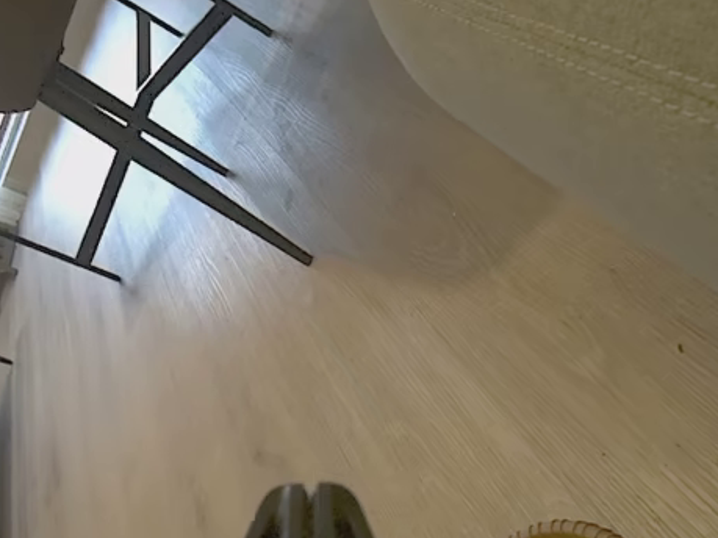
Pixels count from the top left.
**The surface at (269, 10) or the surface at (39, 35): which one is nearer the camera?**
The surface at (39, 35)

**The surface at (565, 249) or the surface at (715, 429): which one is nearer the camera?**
The surface at (715, 429)

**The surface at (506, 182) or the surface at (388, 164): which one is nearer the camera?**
The surface at (506, 182)

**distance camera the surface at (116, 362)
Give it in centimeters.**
Around 179.0cm

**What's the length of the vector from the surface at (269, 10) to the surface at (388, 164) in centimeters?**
Around 77.1cm

